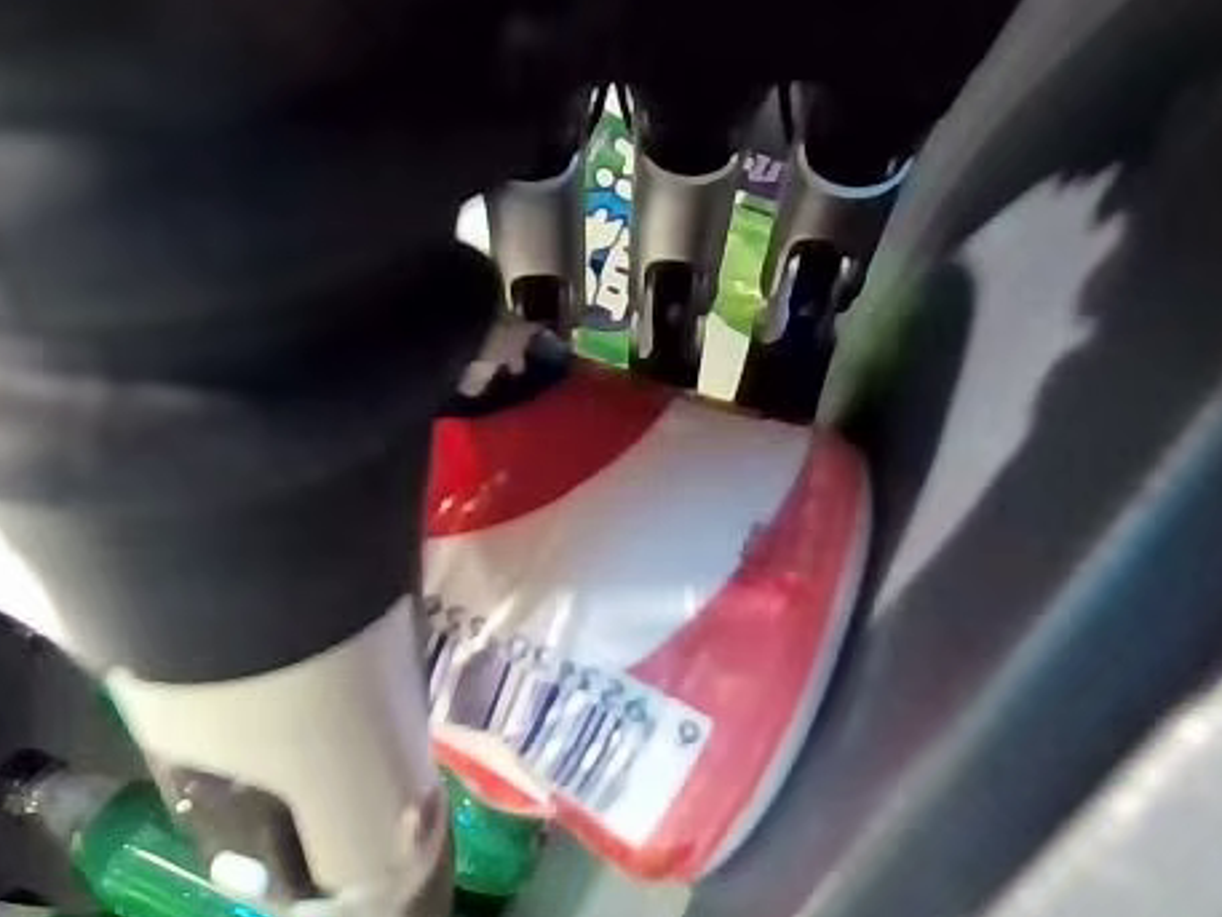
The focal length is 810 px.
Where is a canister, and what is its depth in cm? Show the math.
Position in the image: (637, 608)
Edges: (560, 824), (681, 394)
Apparent size = √((681 − 560)² + (824 − 394)²) = 447 px
Physical size ≈ 5.1 cm
Depth = focal length × physical size ÷ apparent size = 810 × 5.1 ÷ 447 = 9.2 cm
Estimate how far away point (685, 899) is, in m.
0.104
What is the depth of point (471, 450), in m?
0.094
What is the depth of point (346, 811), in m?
0.077
